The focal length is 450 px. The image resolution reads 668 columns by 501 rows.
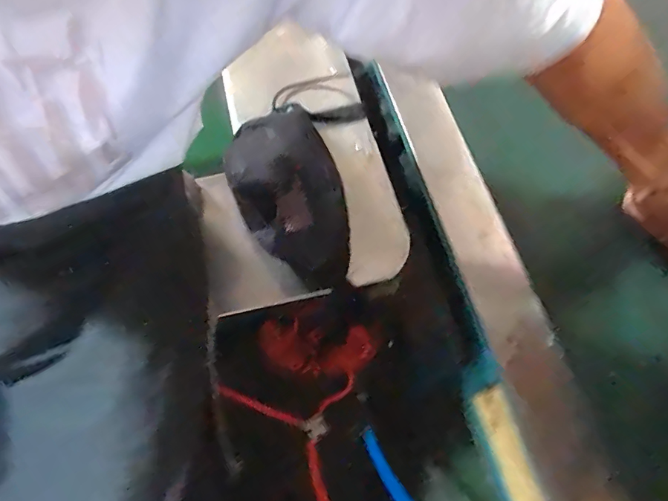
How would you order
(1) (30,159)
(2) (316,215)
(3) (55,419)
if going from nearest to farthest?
(1) (30,159) < (3) (55,419) < (2) (316,215)

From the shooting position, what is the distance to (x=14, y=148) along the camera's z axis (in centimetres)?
26.8

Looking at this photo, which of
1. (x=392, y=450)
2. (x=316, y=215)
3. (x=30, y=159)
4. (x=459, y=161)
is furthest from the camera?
(x=392, y=450)

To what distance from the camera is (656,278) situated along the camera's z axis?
2.063 feet

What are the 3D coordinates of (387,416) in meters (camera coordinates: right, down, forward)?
(0.093, 0.294, 0.805)

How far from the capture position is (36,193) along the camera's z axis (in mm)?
328

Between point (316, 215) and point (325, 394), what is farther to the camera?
point (325, 394)

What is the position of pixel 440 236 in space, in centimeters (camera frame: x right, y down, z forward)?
(14.6, -1.9, 63.8)

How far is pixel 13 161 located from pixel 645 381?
0.733 metres

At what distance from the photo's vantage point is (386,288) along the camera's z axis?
665 millimetres

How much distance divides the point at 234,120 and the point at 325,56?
0.188 meters

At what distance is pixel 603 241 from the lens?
658mm

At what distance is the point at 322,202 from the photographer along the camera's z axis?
0.591 m

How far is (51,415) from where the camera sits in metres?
0.442

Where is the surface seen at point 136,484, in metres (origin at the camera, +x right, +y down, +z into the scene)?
(-0.202, 0.238, 0.447)

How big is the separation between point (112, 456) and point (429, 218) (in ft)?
1.588

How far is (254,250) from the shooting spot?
641 millimetres

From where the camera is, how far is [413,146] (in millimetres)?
688

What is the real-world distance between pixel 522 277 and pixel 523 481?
252mm

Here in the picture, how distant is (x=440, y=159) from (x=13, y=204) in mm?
539

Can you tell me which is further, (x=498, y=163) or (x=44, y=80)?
(x=498, y=163)

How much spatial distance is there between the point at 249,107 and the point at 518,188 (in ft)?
1.468

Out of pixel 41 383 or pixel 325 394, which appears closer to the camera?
pixel 41 383
